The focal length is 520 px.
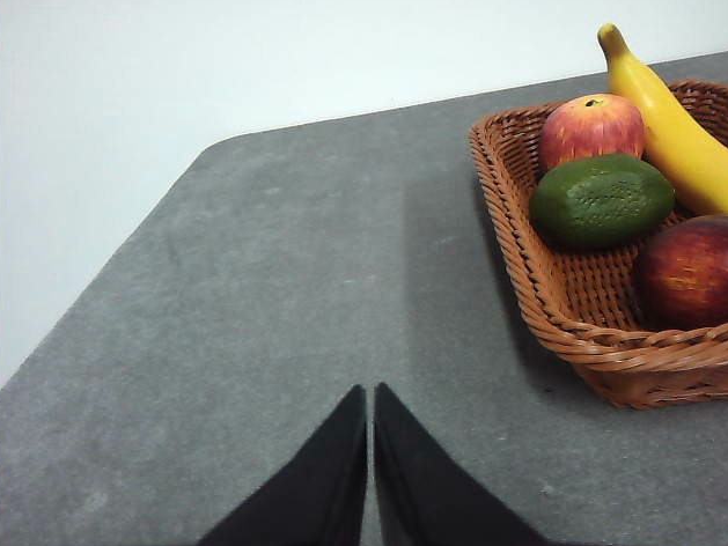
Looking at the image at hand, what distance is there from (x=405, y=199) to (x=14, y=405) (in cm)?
32.6

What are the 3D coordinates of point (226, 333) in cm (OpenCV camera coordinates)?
(-9.2, 4.1, 35.2)

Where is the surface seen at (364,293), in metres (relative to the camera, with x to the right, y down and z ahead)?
(0.000, 0.014, 0.361)

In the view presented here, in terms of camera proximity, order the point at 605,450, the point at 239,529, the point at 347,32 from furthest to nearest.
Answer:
the point at 347,32 → the point at 605,450 → the point at 239,529

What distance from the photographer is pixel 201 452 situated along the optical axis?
0.888 feet

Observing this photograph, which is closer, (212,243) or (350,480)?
(350,480)

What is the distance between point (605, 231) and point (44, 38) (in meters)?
0.717

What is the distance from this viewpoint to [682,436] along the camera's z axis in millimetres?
227

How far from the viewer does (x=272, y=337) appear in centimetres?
33.9

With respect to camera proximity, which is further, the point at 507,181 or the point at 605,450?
the point at 507,181

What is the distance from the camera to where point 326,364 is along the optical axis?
30.8 centimetres

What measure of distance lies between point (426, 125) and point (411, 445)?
58.2 centimetres

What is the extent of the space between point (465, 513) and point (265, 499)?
2.9 cm

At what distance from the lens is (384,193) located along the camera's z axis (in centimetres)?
48.8

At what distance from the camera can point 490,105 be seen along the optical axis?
0.643 meters

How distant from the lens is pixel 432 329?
31.6 centimetres

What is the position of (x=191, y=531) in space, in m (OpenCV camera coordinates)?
(-0.076, 0.115, 0.235)

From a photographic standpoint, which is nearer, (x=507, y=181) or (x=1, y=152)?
(x=507, y=181)

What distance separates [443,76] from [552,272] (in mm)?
453

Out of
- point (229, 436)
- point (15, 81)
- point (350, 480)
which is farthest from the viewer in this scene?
point (15, 81)

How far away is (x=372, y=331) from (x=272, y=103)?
482mm

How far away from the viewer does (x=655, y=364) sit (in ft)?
0.620

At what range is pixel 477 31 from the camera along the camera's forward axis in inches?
25.74
